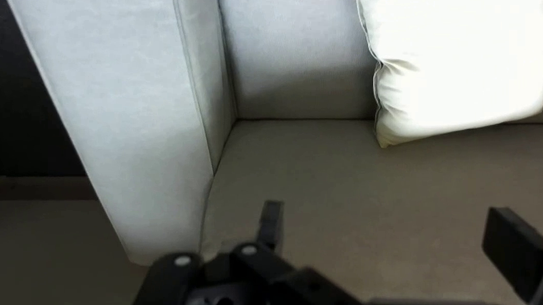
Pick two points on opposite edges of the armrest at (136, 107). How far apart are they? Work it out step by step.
Actual size ≈ 27.5 cm
Edges: (70, 137), (225, 69)
Size in the image = √((225 − 70)² + (137 − 69)²) = 169 px
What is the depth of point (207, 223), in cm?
59.3
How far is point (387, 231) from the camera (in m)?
0.549
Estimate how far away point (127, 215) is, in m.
0.715
